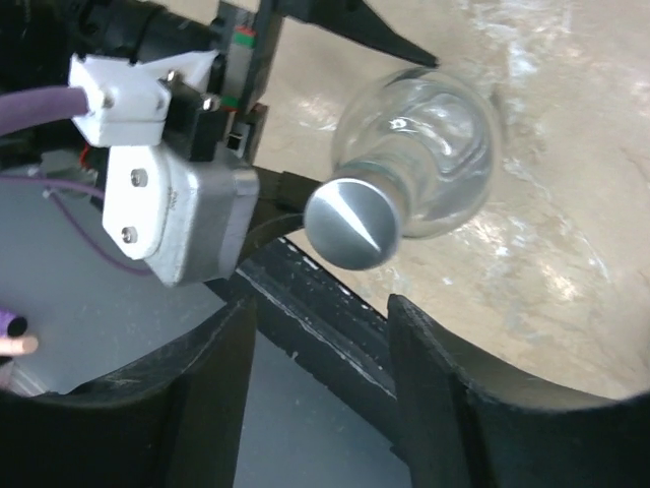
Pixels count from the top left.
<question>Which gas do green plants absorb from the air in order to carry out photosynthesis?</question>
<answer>Green plants absorb carbon dioxide from the air for photosynthesis.</answer>
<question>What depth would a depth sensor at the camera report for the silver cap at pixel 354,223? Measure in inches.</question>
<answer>6.2</answer>
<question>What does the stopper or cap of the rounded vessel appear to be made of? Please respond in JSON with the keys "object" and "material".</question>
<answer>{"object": "cap", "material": "metal or metal-look material"}</answer>
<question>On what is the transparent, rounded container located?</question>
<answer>The transparent container is on a glossy, beige, marbled surface.</answer>
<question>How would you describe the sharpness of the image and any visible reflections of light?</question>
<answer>The image is somewhat soft and grainy, with bright reflections visible on the shiny surfaces.</answer>
